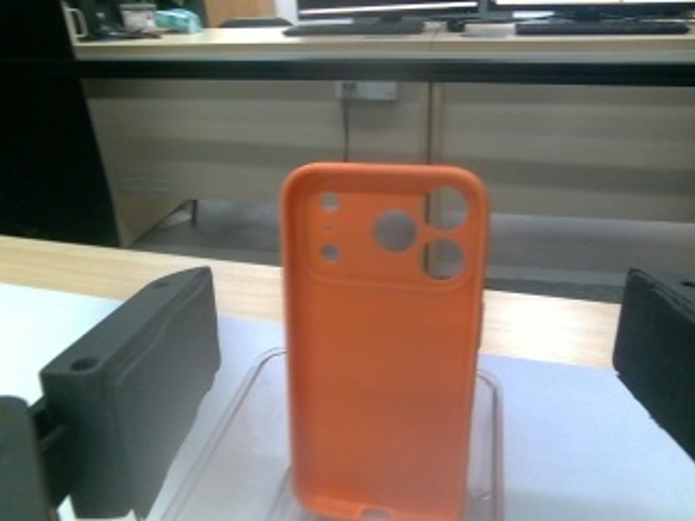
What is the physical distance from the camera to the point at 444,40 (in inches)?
46.48

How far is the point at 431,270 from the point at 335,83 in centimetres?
123.3

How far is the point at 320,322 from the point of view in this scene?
190 millimetres

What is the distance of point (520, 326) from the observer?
35.1cm

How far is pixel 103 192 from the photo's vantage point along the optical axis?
1.306 metres

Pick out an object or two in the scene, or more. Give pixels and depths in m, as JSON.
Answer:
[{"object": "case", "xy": [383, 335], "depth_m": 0.186}]

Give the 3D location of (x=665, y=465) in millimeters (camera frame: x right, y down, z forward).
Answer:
(156, 101, 220)

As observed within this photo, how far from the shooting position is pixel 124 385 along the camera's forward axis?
6.3 cm

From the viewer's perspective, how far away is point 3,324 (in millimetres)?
359

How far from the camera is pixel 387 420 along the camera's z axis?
0.195 m

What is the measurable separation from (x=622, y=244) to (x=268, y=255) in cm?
135.1

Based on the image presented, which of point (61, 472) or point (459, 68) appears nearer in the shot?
point (61, 472)

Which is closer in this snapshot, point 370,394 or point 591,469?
point 370,394

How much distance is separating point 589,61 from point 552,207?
60.9cm

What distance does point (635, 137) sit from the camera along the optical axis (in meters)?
1.204

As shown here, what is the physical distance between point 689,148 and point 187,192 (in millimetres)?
1512

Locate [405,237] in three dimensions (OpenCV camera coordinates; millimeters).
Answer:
(22, -8, 175)

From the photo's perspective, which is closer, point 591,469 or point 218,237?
point 591,469
